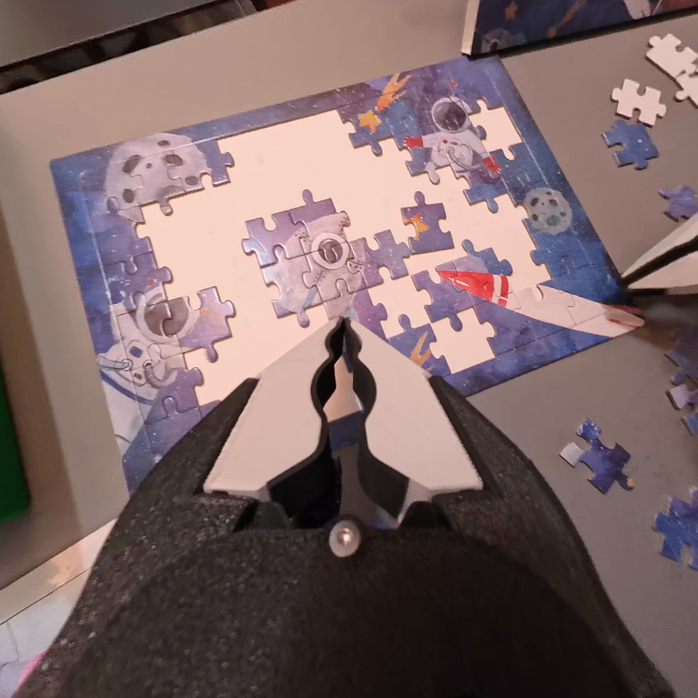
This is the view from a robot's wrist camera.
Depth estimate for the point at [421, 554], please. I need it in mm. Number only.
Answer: 49
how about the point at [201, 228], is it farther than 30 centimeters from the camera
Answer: nope
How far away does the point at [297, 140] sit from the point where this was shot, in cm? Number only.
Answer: 18.8
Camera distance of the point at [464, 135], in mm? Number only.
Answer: 194
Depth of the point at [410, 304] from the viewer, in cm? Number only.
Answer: 17.2
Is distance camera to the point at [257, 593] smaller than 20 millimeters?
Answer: nope
